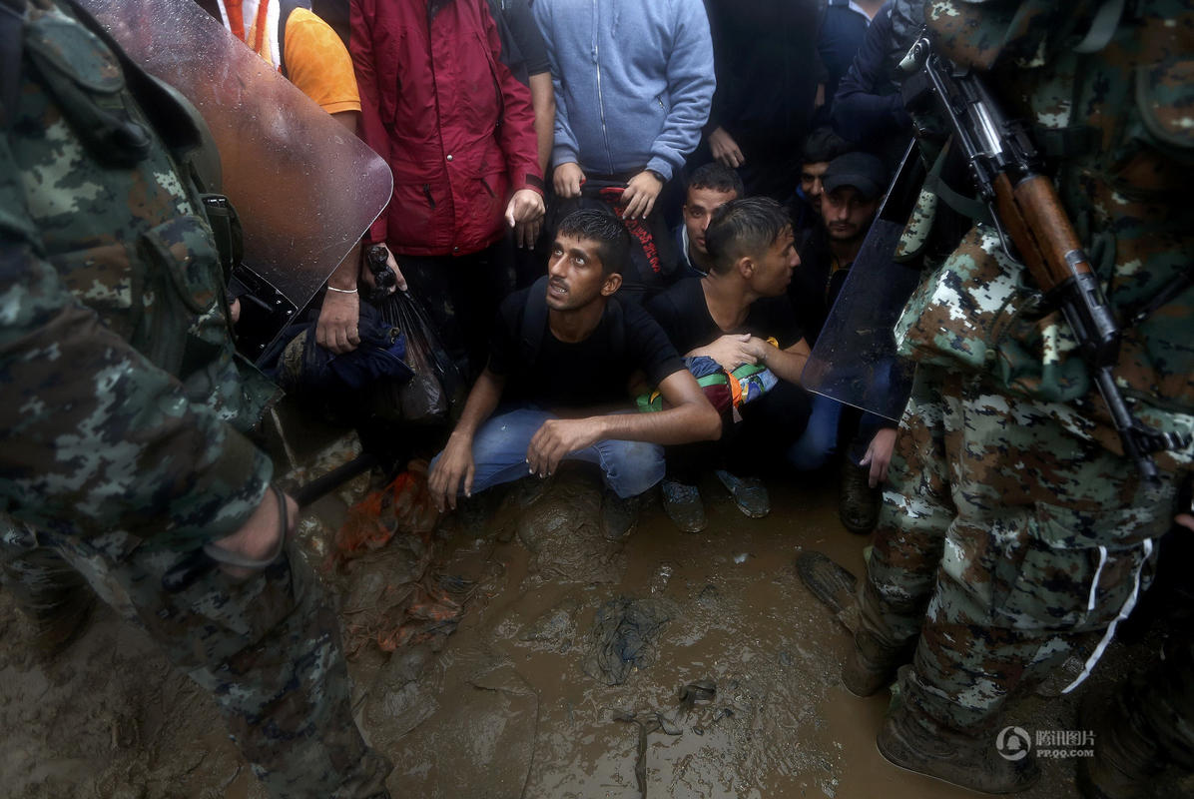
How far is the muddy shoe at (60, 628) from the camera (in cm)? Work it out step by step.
Opposite edges: (34, 646), (93, 597)
Real size across the view ≈ 24.0 cm
Size in the image = sqrt((93 - 34)^2 + (646 - 597)^2) = 77 px
Focal length ≈ 630 px
Distance from the camera = focal length * real size / size in the image = 630 * 24.0 / 77 = 196.4 cm
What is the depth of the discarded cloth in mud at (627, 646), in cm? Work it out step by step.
Opposite edges: (642, 598), (601, 682)
Real size across the view ≈ 31.3 cm
Size in the image = sqrt((642 - 601)^2 + (682 - 598)^2) = 93 px
Distance from the camera = focal length * real size / size in the image = 630 * 31.3 / 93 = 212.0 cm
